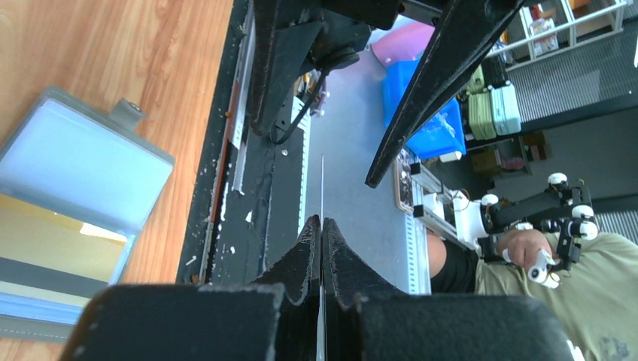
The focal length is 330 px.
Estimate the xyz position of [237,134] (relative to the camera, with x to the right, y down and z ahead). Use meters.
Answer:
(-0.102, -0.057, 0.380)

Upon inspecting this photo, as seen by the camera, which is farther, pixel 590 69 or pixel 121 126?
pixel 590 69

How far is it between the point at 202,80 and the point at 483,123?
378.9 centimetres

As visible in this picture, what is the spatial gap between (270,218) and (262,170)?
60 millimetres

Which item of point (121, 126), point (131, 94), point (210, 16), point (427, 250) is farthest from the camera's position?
point (427, 250)

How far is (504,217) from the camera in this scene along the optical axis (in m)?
0.929

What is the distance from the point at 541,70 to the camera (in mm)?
4007

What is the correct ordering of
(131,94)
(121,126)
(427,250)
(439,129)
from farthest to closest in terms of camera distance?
(427,250) > (439,129) > (131,94) > (121,126)

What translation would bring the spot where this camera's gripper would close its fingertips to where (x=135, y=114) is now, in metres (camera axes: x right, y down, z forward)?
(-0.144, -0.070, 0.098)

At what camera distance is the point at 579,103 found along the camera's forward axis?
3687 millimetres

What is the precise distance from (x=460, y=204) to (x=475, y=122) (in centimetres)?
301.9

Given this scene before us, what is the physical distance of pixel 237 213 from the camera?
0.357 metres

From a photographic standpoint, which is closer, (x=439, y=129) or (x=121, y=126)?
(x=121, y=126)

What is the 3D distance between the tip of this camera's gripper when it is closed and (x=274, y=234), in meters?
0.251

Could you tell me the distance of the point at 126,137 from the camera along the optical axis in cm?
24.9

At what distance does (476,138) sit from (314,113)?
3823 millimetres

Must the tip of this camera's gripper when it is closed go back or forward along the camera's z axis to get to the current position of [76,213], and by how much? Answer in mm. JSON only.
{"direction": "forward", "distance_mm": 79}

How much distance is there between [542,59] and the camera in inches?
159.48

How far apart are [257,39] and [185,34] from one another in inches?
10.81

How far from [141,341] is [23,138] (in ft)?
0.821

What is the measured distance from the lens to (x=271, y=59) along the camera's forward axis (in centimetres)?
12.9

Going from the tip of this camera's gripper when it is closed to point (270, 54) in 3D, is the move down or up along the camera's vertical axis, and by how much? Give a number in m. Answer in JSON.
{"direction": "up", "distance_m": 0.068}

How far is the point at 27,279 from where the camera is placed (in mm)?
202

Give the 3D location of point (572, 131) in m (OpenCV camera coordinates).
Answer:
(3.026, -0.641, 3.934)

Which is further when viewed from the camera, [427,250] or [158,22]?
[427,250]

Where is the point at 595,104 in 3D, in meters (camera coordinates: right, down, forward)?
(2.978, -0.867, 3.536)

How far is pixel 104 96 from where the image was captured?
10.61 inches
